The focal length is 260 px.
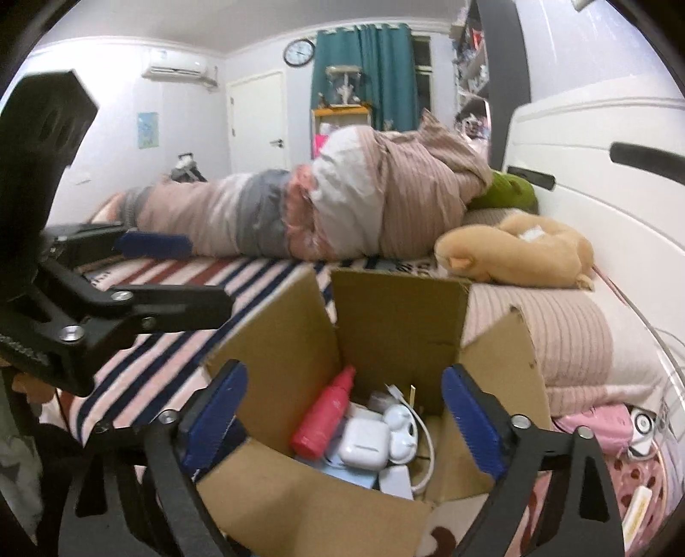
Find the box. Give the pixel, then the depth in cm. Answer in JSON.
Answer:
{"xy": [397, 316], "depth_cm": 24.0}

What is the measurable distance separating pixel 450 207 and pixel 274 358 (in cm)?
52.4

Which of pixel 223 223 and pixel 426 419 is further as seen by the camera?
pixel 223 223

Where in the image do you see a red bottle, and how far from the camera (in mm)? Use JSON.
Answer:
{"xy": [324, 416], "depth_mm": 232}

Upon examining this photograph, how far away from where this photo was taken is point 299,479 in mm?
128

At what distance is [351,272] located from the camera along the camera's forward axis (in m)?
0.239

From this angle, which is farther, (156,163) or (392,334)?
(156,163)

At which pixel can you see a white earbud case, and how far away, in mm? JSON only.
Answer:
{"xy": [363, 442], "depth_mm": 208}

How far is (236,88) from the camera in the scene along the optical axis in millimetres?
2553

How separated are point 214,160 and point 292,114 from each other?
1161 mm

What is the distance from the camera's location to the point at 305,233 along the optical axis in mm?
671

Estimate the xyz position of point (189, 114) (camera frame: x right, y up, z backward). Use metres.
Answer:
(-1.818, 2.118, -2.201)

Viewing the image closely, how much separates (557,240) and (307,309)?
0.475m

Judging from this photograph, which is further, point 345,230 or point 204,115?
point 204,115

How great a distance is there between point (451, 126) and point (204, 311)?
3.085 metres

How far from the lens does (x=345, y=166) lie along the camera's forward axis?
551mm

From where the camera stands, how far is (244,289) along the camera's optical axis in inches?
23.16

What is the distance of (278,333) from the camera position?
0.670ft

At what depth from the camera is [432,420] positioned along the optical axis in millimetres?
270

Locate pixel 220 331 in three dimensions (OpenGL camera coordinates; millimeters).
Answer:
(-223, -72, -445)

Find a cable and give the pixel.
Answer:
(424,432)
